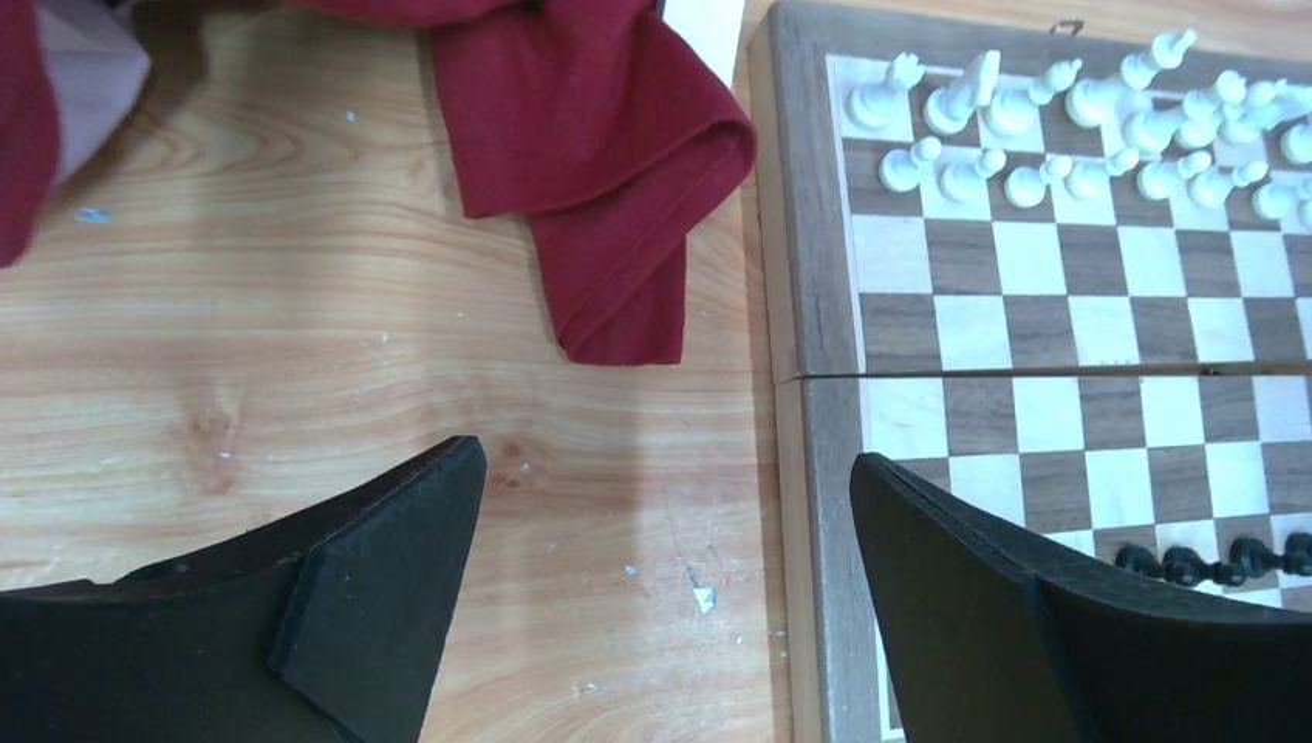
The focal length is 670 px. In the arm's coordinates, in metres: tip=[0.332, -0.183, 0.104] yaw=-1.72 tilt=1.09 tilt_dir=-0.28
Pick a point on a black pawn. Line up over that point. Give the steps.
Black pawn: pixel (1255, 558)
Going straight down, the gripper lands at: (603, 478)
Error right in the picture ≈ 0.255 m
Error up in the picture ≈ -0.025 m
Picture right, in the arm's axes = (cos(yaw), sin(yaw)) = (cos(-1.72), sin(-1.72)) = (-0.149, -0.989)
Picture up, in the arm's axes = (-sin(yaw), cos(yaw)) = (0.989, -0.149)
Move = error right × picture right + error up × picture up = 0.255 × (-0.149, -0.989) + (-0.025) × (0.989, -0.149) = (-0.063, -0.248) m
Goal = tip + move = (0.332, -0.183) + (-0.063, -0.248) = (0.269, -0.431) m
Distance to move = √((-0.063)² + (-0.248)²) = 0.256 m
Lined up to begin with (within 0.02 m)? 0.256 ≥ 0.02, so no
